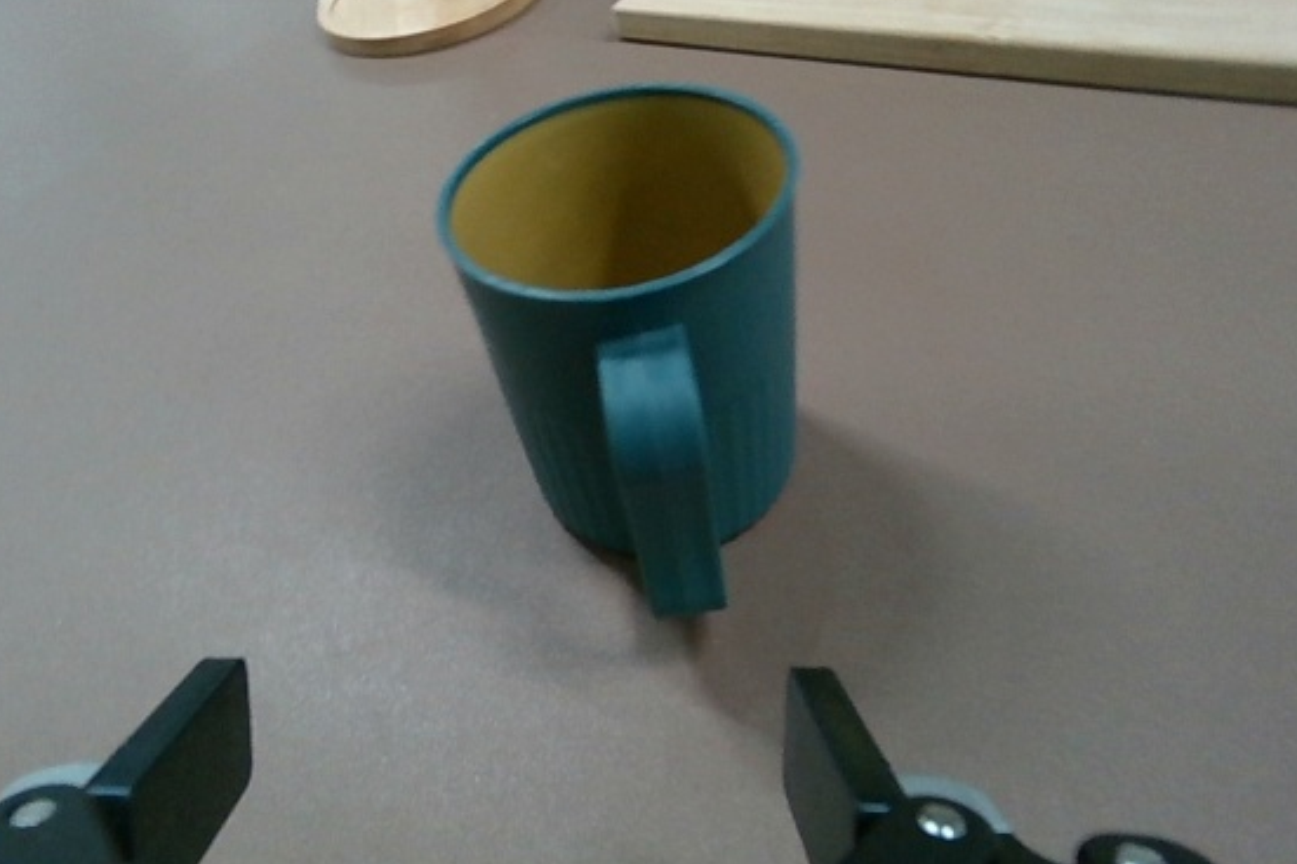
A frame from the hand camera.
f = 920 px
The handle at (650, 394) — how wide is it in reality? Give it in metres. 0.017 metres.
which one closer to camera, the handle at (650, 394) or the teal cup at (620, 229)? The handle.
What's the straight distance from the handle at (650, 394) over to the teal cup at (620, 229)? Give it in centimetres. 9.9 centimetres.
